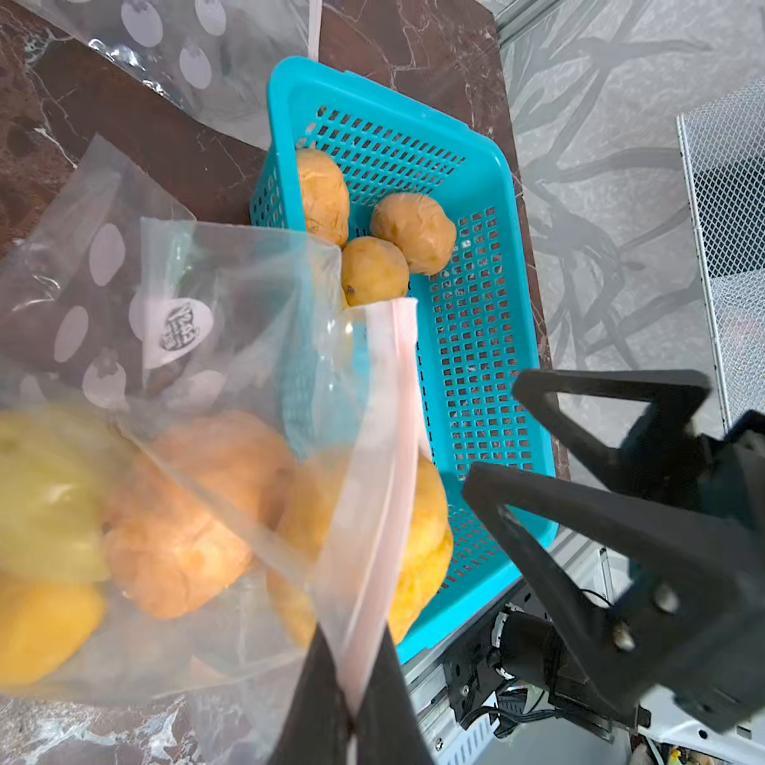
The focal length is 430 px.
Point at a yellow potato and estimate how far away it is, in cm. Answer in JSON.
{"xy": [413, 224], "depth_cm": 38.7}
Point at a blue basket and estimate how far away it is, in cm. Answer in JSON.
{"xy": [396, 145], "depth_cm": 34.5}
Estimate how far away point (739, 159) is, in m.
0.445
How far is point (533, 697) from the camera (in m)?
0.489
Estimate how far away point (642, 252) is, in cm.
61.1
